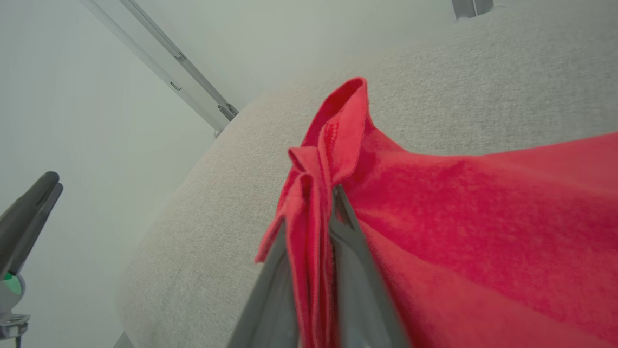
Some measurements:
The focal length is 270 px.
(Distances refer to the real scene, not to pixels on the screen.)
Operator: If I drew a straight line from the point at (158, 117) to the point at (55, 46), how long would it be?
Robot: ~12 inches
Operator: Determine whether the point at (55, 46) or the point at (237, 121) is closer to the camera.
Robot: the point at (237, 121)
Operator: Straight-line distance, the point at (596, 146) to the point at (237, 121)?
Robot: ~21 inches
Operator: Give the depth of the point at (511, 177) relative to the camera.
Robot: ~5 inches
Operator: Tell me the distance between the camera and the point at (168, 45).
Robot: ~42 inches
Operator: quick q: the point at (288, 129) under 20 inches from the cam? Reply YES or NO.
Robot: YES
Operator: What's the depth of the point at (596, 146) in this frame?
Robot: ~5 inches
